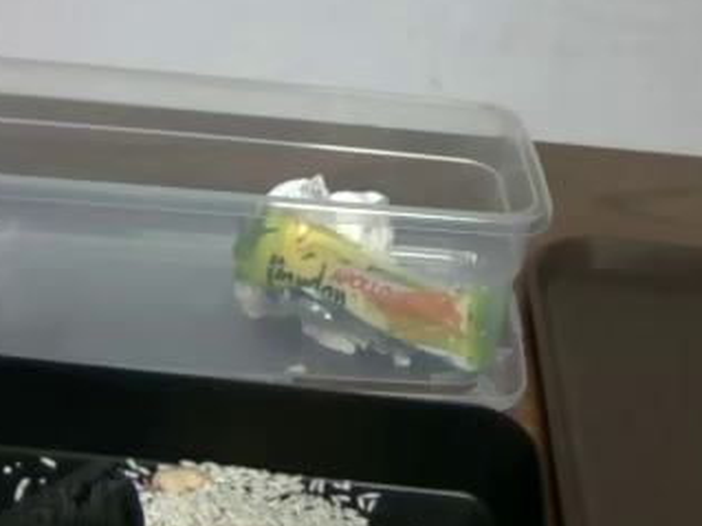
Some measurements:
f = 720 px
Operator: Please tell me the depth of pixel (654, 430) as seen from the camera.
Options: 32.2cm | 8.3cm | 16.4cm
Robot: 32.2cm
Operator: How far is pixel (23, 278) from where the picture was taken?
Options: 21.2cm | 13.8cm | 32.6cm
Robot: 32.6cm
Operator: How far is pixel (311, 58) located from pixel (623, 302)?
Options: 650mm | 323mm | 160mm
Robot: 323mm
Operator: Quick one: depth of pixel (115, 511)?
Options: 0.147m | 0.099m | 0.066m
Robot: 0.099m
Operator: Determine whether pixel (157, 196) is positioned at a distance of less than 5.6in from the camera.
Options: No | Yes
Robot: No
